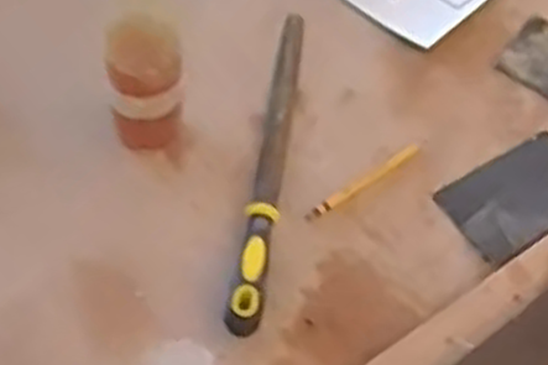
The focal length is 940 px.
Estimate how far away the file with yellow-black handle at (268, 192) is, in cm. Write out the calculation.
Endpoints: (301, 19), (239, 337)
Actual size ≈ 25.1 cm
Size in pixels = √((301 - 239)² + (337 - 19)²) = 324 px
Distance = focal length × actual size / size in pixels = 940 × 25.1 / 324 = 72.8 cm
